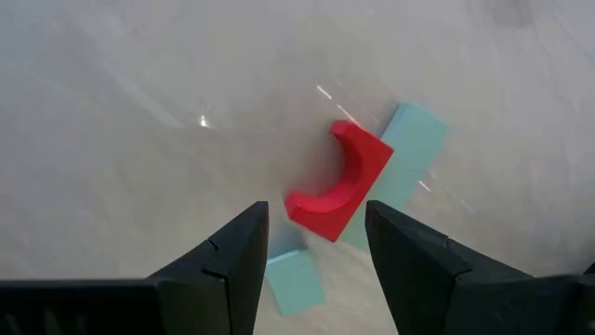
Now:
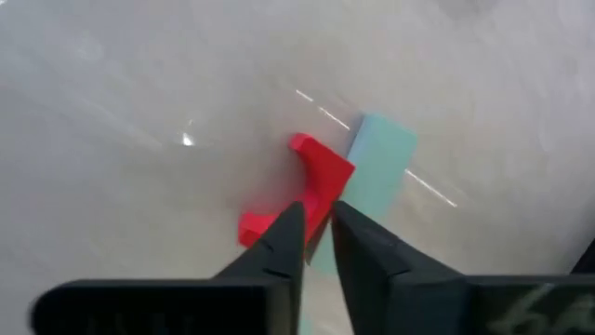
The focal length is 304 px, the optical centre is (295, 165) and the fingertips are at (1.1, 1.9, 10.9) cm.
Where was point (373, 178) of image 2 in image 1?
[401, 164]
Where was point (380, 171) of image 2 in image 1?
[408, 159]
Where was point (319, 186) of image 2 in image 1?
[360, 171]
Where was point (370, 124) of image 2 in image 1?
[405, 112]
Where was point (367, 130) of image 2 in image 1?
[401, 118]
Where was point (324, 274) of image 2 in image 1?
[354, 250]
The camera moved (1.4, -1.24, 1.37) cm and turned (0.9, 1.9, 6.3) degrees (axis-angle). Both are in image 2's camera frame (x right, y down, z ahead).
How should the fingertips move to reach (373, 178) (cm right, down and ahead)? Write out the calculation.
Match in image 1: (401, 164)
Lens distortion: small
Without the rotation = (401, 164) rotated by (-0.9, -1.9, -6.3) degrees = (389, 158)
Disparity in y = 158 − 178 = -20 px
Pixels from centre = 158 − 165 = -7 px
Depth = (focal length × move down − pixels from centre × move ahead) ÷ disparity = (304 × (-1.24) − (-7) × 1.37) ÷ (-20) = (-376.96 − (-9.59)) ÷ (-20) = -367.37 ÷ (-20) = 18.4 cm
Right of the camera = (x − centre x) × depth ÷ focal length = (373 − 295) × 18.4 ÷ 304 = 4.7 cm
Down from the camera = (y − centre y) × depth ÷ focal length = (178 − 165) × 18.4 ÷ 304 = 0.8 cm
Offset = (right, down, depth) − fingertips = (4.7, 0.8, 18.4) − (1.1, 1.9, 10.9) = (3.6, -1.1, 7.5) cm
Between the fingers? no
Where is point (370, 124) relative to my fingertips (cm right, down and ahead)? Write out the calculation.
Match in image 1: (405, 112)
Lens distortion: small
Without the rotation = (405, 112) rotated by (-0.9, -1.9, -6.3) degrees = (387, 106)
Disparity in y = 106 − 124 = -18 px
Pixels from centre = 106 − 165 = -59 px
Depth = (focal length × move down − pixels from centre × move ahead) ÷ disparity = (304 × (-1.24) − (-59) × 1.37) ÷ (-18) = (-376.96 − (-80.83)) ÷ (-18) = -296.13 ÷ (-18) = 16.5 cm
Right of the camera = (x − centre x) × depth ÷ focal length = (370 − 295) × 16.5 ÷ 304 = 4.1 cm
Down from the camera = (y − centre y) × depth ÷ focal length = (124 − 165) × 16.5 ÷ 304 = -2.2 cm
Offset = (right, down, depth) − fingertips = (4.1, -2.2, 16.5) − (1.1, 1.9, 10.9) = (3.0, -4.1, 5.6) cm
Between the fingers? no
